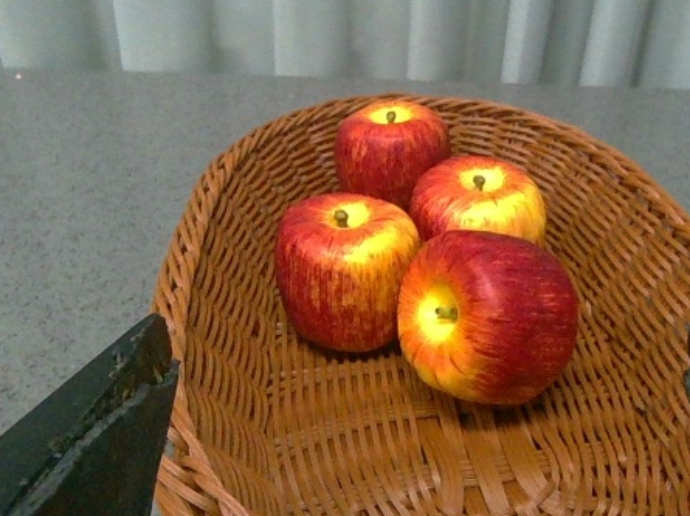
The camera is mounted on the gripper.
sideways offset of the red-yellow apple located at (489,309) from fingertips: 0.04 meters right.
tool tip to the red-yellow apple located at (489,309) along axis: 0.09 meters.
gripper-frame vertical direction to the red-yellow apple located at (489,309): Down.
